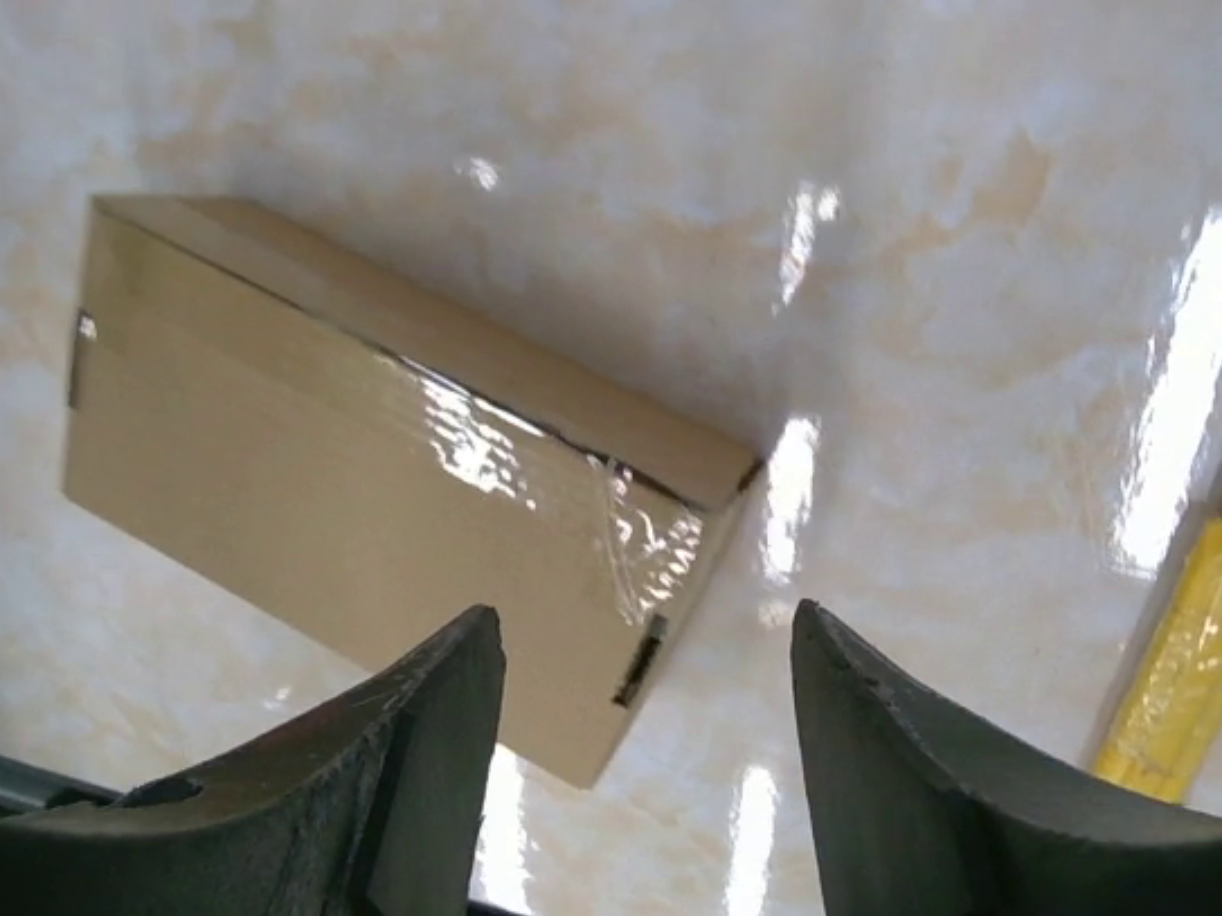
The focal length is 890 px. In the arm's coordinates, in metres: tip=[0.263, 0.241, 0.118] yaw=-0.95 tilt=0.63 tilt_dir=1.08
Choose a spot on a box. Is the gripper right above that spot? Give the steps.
Box: at (356, 453)
Where the gripper would land: (732, 511)
Gap right in the image ≈ -0.095 m
Gap up in the image ≈ 0.008 m
Image right, in the arm's axes = (cos(yaw), sin(yaw)) = (cos(-0.95), sin(-0.95)) = (0.582, -0.813)
Image up, in the arm's axes = (-sin(yaw), cos(yaw)) = (0.813, 0.582)
Move = gap right × image right + gap up × image up = -0.095 × (0.582, -0.813) + 0.008 × (0.813, 0.582) = (-0.049, 0.082) m
Target = tip + move = (0.263, 0.241) + (-0.049, 0.082) = (0.214, 0.323) m
Length of the move = √((-0.049)² + 0.082²) = 0.096 m
Lined up (within 0.02 m)? 0.096 ≥ 0.02, so no
